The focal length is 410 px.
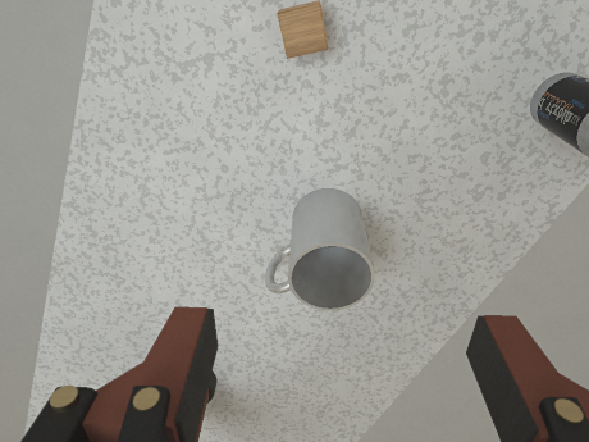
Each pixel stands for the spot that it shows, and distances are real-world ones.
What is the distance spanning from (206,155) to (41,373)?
0.444 meters

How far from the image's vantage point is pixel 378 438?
175.7cm

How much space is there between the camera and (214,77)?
383 mm

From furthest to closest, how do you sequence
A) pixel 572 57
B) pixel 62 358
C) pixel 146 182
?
pixel 62 358 → pixel 146 182 → pixel 572 57

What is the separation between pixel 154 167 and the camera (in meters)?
0.433

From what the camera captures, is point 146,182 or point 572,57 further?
point 146,182

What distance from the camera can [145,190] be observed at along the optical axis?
1.468 feet

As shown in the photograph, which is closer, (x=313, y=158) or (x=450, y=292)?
(x=313, y=158)

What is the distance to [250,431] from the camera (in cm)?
67.3

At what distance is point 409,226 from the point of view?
0.460 m

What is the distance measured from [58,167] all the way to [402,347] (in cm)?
103.1

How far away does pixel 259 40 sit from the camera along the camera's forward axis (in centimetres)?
36.4

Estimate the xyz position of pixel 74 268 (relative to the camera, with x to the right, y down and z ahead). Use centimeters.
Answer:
(-26.7, 5.7, 50.7)

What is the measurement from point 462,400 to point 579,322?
0.526 m

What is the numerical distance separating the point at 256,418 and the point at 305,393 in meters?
0.098

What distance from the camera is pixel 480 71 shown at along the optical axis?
371mm

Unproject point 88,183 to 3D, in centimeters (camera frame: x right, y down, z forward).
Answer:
(-22.0, -4.0, 44.6)

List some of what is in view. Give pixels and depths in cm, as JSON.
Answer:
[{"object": "block", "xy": [302, 28], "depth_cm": 32.6}, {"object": "bottle", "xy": [585, 117], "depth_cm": 30.9}, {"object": "mug", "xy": [328, 265], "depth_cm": 44.5}]
